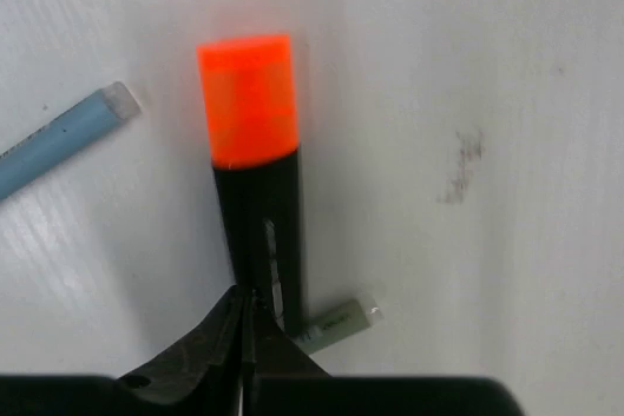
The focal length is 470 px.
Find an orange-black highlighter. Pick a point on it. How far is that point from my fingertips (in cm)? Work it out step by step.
Where the fingertips would meet: at (244, 296), depth: about 14.9 cm
Orange-black highlighter: at (245, 72), depth: about 12.1 cm
Forward = object depth - fingertip depth = 12.1 - 14.9 = -2.8 cm
Right of the fingertips: about 0.1 cm
Down from the fingertips: about -6.2 cm
Straight-line distance = sqrt(forward^2 + right^2 + down^2) = sqrt((-2.8)^2 + 0.1^2 + (-6.2)^2) = 6.8 cm
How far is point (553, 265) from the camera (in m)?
0.18
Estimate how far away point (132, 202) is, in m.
0.15
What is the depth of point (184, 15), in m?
0.13
